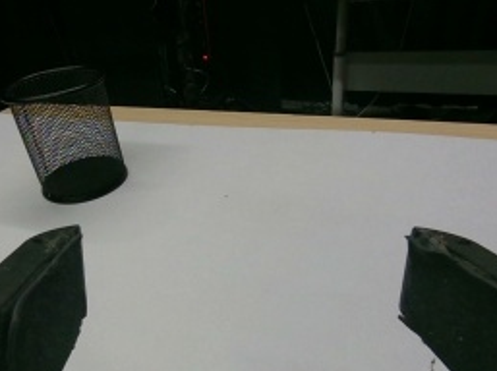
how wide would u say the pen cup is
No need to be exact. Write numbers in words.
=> Seventy-four millimetres.
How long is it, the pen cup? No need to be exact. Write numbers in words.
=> One hundred twenty-seven millimetres.
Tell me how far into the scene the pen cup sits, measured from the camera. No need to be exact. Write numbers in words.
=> Three hundred twenty-one millimetres.
